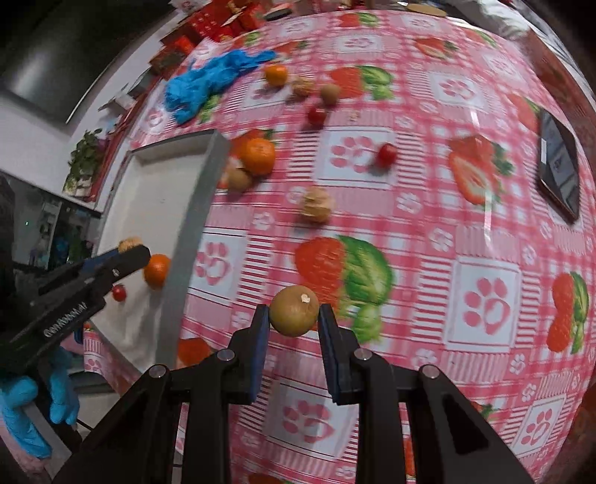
Quick sanity check: pixel column 293, row 95 more than 10 centimeters out from the camera? Return a boolean. -> True
Need to know if the round table near column 428, row 231 is further from the camera than the smooth brown longan near column 294, row 315. Return a boolean. -> True
Tell me: pixel column 163, row 252 or pixel column 312, row 441, which is nearer the camera? -> Pixel column 312, row 441.
Does pixel column 321, row 401 appear closer to the camera than pixel column 224, row 210 in this picture? Return a boolean. -> True
Determine the distance from the smooth brown longan near column 294, row 315 to the round table near column 428, row 231. -> 13.1 centimeters.
What's the camera depth reading for pixel column 446, row 152? -> 16.6 centimeters.
